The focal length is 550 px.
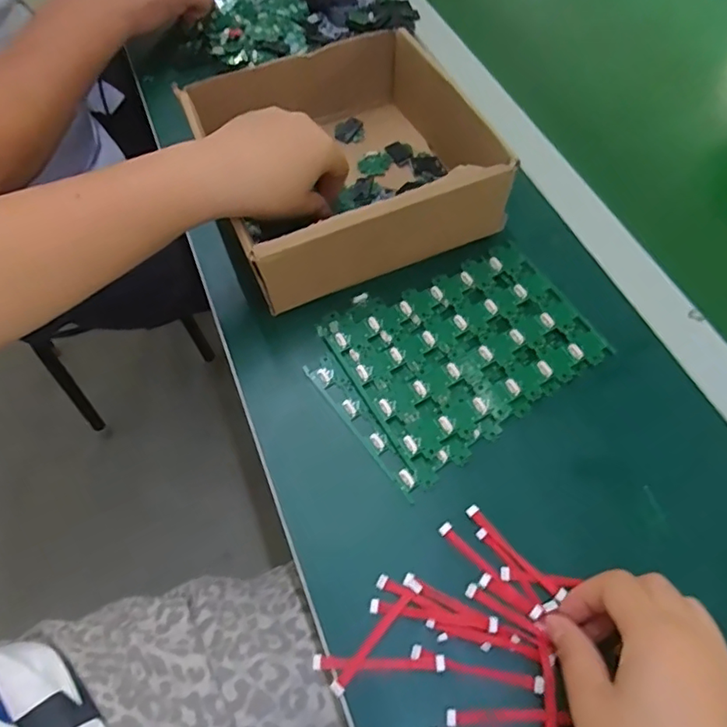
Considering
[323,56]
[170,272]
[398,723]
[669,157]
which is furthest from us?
[669,157]

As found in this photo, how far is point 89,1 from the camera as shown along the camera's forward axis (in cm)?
50.8

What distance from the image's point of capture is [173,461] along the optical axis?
44.68 inches

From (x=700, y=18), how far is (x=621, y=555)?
93.8cm

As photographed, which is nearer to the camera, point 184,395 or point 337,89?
point 337,89

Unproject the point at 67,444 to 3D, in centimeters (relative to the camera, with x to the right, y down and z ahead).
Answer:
(-61.6, 16.9, 114.3)

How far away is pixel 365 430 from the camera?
0.374m

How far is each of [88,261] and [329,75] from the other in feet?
0.947

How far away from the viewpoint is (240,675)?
38.2cm

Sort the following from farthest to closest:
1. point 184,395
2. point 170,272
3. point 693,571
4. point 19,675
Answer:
point 184,395
point 170,272
point 19,675
point 693,571

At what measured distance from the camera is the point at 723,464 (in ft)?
1.161

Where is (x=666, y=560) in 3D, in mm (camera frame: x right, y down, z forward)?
(182, 118, 330)

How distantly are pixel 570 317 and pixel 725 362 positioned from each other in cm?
10.9

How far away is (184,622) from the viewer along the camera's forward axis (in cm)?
41.0

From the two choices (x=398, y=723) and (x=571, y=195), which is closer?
(x=398, y=723)

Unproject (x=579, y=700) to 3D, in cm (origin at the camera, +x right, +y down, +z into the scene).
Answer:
(9.8, 15.3, 25.0)

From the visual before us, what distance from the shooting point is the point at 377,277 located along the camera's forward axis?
440 mm

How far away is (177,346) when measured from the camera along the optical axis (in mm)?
1234

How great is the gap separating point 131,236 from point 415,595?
27.8 centimetres

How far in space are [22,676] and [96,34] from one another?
0.540 m

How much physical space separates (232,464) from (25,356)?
1.534 feet

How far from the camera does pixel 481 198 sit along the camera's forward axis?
406 millimetres
